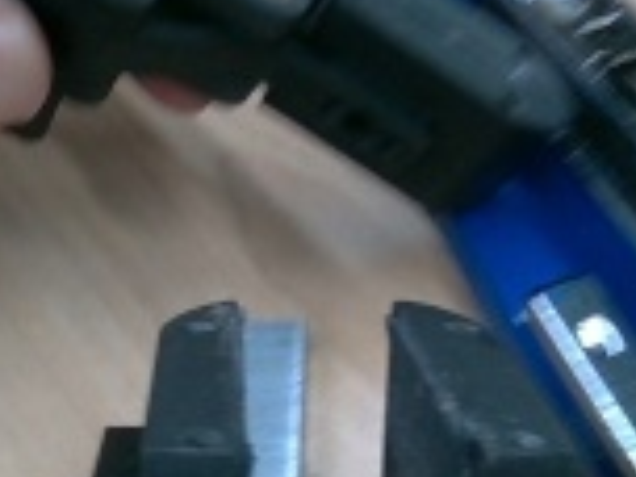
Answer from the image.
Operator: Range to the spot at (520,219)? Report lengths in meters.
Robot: Roughly 0.148 m.
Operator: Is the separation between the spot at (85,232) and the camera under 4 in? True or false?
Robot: False.
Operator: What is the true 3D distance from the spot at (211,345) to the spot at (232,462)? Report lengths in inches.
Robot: About 0.8 in.
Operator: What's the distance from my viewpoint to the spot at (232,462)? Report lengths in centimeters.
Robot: It's roughly 7.5 cm from the lens.
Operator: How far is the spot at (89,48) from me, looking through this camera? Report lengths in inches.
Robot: 4.5 in.
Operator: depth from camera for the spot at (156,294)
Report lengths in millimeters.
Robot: Somewhere near 160 mm.
